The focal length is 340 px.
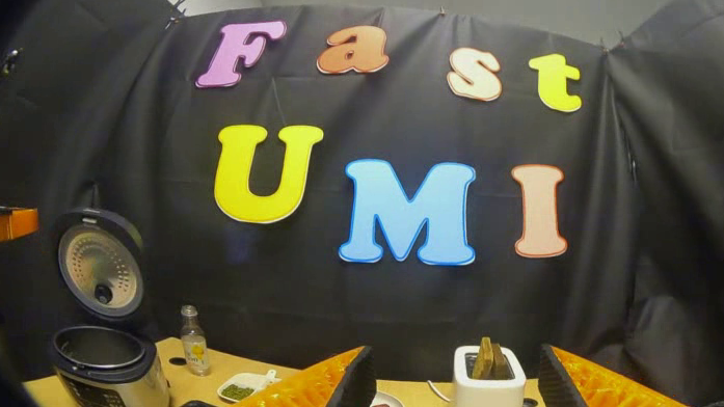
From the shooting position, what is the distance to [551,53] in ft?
3.29

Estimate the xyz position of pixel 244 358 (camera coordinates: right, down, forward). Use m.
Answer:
(-0.371, 0.481, 0.823)

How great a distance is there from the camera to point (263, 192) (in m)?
0.94

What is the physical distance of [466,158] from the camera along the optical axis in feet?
3.01

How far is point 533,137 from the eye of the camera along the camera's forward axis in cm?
90.8

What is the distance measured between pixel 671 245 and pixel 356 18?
1.34 meters

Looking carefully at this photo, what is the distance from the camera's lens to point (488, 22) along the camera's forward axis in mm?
1038

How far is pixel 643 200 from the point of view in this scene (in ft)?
2.44

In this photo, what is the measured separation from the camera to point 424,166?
3.037 feet

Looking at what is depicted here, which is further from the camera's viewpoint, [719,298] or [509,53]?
[509,53]

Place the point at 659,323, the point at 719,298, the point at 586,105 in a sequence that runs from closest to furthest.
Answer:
the point at 719,298 → the point at 659,323 → the point at 586,105

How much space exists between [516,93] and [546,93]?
0.387ft

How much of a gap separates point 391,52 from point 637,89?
2.881 feet

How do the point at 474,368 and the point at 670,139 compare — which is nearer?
the point at 474,368

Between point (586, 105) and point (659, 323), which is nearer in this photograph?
point (659, 323)

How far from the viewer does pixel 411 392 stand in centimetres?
66.4

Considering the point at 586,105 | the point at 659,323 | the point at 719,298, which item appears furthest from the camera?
the point at 586,105

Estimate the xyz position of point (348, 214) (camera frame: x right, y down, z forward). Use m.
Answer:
(-0.038, 0.033, 0.915)

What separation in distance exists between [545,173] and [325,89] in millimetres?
732

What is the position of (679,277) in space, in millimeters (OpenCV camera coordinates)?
(800, 225, 549)

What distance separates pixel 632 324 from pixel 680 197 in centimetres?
44.2

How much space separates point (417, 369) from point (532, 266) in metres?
0.46

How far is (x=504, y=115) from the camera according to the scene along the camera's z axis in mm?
937
